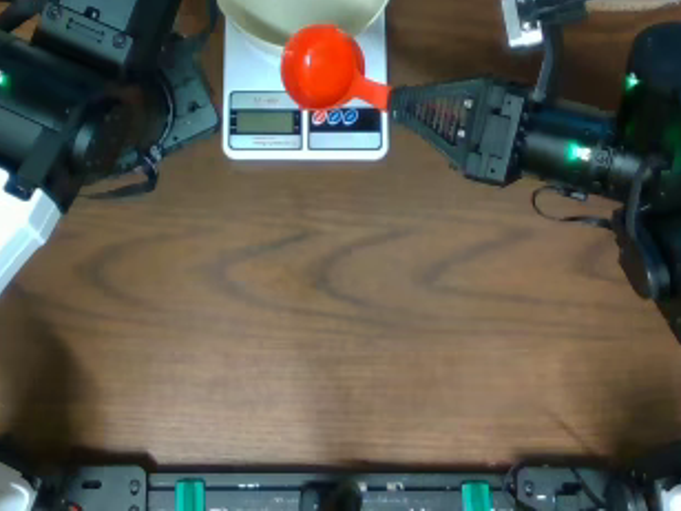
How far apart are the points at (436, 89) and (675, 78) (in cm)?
17.3
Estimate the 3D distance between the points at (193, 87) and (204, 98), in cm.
1.0
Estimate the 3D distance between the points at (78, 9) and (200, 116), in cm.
13.8
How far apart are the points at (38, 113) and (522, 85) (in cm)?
36.8
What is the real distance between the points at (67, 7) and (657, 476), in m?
0.50
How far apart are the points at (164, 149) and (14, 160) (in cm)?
19.3
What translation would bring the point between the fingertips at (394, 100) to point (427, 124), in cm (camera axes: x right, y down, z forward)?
2.0, 1.7, -1.9
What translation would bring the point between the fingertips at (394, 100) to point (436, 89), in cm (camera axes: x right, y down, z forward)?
2.6, -0.7, -2.3
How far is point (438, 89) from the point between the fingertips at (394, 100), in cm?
3.7
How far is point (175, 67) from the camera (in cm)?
62.2
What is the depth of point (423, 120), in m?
0.71
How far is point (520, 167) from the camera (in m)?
0.67
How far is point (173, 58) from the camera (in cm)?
62.3
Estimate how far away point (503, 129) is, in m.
0.68
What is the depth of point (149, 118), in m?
0.57
